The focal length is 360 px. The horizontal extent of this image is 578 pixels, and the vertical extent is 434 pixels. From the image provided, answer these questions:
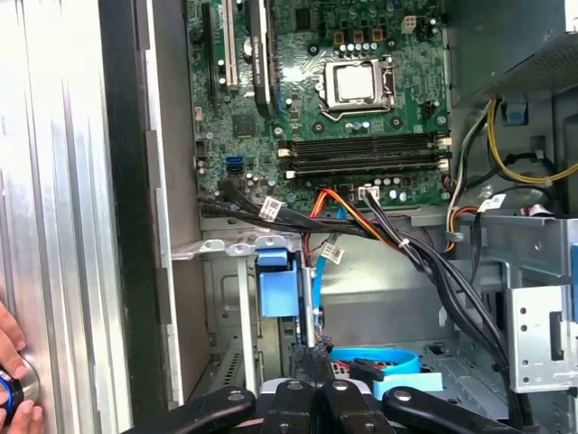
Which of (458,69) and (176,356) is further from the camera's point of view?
(458,69)

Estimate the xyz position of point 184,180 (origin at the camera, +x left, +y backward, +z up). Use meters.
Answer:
(0.091, -0.313, 0.036)

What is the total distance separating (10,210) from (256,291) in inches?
12.60

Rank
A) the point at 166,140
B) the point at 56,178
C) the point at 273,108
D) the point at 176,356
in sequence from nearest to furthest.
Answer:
the point at 176,356 < the point at 166,140 < the point at 273,108 < the point at 56,178

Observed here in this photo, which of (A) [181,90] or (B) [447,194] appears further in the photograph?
(B) [447,194]

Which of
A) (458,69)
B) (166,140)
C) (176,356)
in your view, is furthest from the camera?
(458,69)

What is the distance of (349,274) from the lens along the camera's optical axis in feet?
1.214

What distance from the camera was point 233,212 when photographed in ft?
0.969

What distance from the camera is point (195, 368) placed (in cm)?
29.9

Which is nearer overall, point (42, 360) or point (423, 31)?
point (423, 31)

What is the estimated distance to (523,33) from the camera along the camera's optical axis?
0.238 metres

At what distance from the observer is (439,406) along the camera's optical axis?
4.13 inches

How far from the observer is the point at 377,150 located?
33.9cm

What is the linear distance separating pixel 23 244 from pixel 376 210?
361mm

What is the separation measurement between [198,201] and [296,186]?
0.094 meters

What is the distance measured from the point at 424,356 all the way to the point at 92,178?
38.4 centimetres

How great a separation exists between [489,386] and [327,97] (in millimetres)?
289

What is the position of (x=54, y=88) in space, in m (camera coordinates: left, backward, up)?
(0.243, -0.367, 0.138)

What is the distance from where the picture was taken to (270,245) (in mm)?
208

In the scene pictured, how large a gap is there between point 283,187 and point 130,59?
18.5cm

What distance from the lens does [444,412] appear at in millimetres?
102

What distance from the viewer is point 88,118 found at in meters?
0.369

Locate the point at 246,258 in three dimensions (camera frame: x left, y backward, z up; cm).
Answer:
(2.6, -21.3, -2.2)
